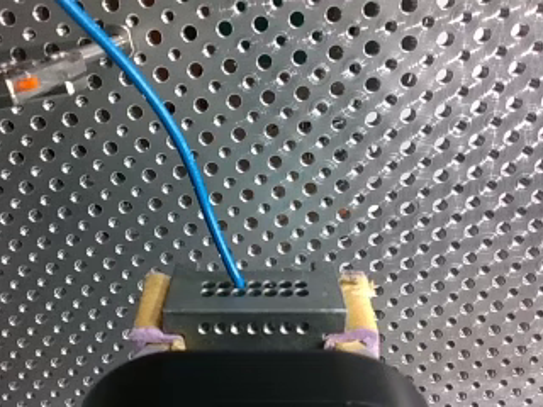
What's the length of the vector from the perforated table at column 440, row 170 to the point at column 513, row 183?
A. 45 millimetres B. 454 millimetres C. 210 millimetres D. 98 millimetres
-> A
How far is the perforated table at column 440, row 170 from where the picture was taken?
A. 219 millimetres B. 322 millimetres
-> B
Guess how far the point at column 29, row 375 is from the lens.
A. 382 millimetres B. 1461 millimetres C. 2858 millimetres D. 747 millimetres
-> A
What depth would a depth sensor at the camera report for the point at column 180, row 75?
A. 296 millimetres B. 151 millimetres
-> A
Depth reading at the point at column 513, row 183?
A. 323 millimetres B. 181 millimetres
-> A
